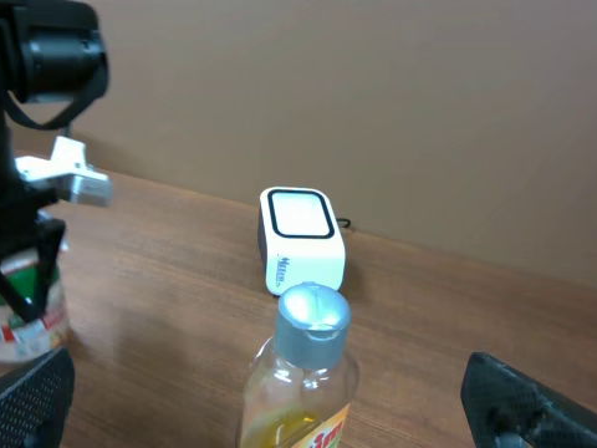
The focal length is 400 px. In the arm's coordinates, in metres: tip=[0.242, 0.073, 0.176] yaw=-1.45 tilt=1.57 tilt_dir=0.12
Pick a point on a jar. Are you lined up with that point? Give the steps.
Jar: pixel (26, 329)
Spot straight below the gripper: below the picture
Offset right in the picture ~ -0.175 m
Offset up in the picture ~ 0.180 m
Picture right, in the arm's axes = (cos(yaw), sin(yaw)) = (cos(-1.45), sin(-1.45)) = (0.121, -0.993)
Picture up, in the arm's axes = (-sin(yaw), cos(yaw)) = (0.993, 0.121)
Move = offset right * picture right + offset up * picture up = -0.175 * (0.121, -0.993) + 0.180 * (0.993, 0.121) = (0.158, 0.196) m
Goal = tip + move = (0.242, 0.073) + (0.158, 0.196) = (0.400, 0.269) m
Length of the move = sqrt(0.158**2 + 0.196**2) = 0.252 m
Lined up (within 0.02 m)? 0.252 >= 0.02, so no
